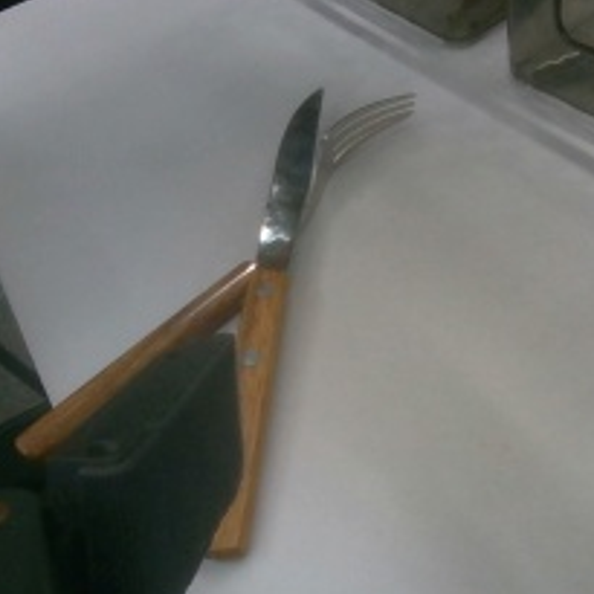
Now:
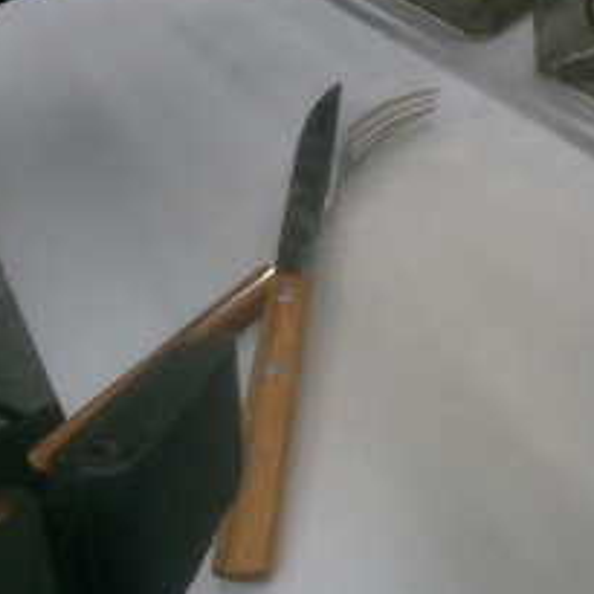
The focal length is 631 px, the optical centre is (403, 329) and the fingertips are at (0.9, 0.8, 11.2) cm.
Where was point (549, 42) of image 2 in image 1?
[522, 49]
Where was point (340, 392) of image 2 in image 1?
[317, 381]
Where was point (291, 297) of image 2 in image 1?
[270, 291]
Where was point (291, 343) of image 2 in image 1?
[270, 334]
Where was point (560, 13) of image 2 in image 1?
[532, 21]
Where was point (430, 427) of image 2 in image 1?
[405, 414]
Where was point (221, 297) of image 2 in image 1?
[203, 292]
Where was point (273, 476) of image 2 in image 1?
[250, 460]
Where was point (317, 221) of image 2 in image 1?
[297, 219]
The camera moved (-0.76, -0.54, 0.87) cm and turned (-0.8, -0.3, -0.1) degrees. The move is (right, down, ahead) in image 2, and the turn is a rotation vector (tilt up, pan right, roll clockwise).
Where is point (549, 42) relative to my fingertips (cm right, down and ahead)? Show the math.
In image 1: (522, 49)
Lens distortion: small
With the camera's turn undone = (522, 49) rotated by (0.8, 0.3, 0.1) degrees = (527, 38)
Parallax in x = 527 - 549 = -22 px
Pixels from centre = 527 - 403 = 124 px
Depth = (focal length · move right - pixels from centre · move ahead) / parallax = (631 · (-0.76) - 124 · 0.87) / (-22) = (-479.56 - 107.88) / (-22) = -587.44 / (-22) = 26.7 cm
Right of the camera ≈ 6.2 cm
Down from the camera ≈ -12.3 cm
From the fingertips = (right, down, depth) - fingertips = (6.2, -12.3, 26.7) - (0.9, 0.8, 11.2) = (5.3, -13.1, 15.5) cm
Between the fingers? no
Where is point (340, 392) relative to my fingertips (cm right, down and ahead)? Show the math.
In image 1: (317, 381)
Lens distortion: small
With the camera's turn undone = (317, 381) rotated by (0.8, 0.3, 0.1) degrees = (320, 372)
Parallax in x = 320 - 340 = -20 px
Pixels from centre = 320 - 403 = -83 px
Depth = (focal length · move right - pixels from centre · move ahead) / parallax = (631 · (-0.76) - (-83) · 0.87) / (-20) = (-479.56 - (-72.21)) / (-20) = -407.35 / (-20) = 20.4 cm
Right of the camera = (x - centre x) · depth / focal length = (340 - 403) · 20.4 / 631 = -2.0 cm
Down from the camera = (y - centre y) · depth / focal length = (392 - 329) · 20.4 / 631 = 2.0 cm
From the fingertips = (right, down, depth) - fingertips = (-2.0, 2.0, 20.4) - (0.9, 0.8, 11.2) = (-2.9, 1.2, 9.2) cm
Between the fingers? no
